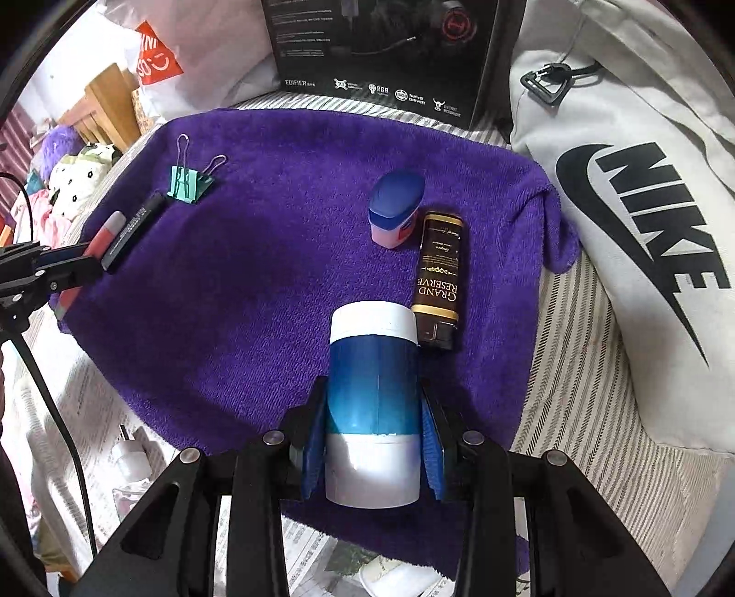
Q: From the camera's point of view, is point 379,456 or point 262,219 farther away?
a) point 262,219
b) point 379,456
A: a
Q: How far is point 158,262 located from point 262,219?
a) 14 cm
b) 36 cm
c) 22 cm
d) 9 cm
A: d
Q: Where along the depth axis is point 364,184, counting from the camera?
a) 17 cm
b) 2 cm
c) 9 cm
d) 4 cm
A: a
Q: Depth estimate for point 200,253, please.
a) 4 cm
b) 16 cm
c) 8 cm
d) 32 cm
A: b
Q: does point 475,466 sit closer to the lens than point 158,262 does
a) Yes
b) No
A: a
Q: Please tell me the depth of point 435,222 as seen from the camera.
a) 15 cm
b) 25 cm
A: a
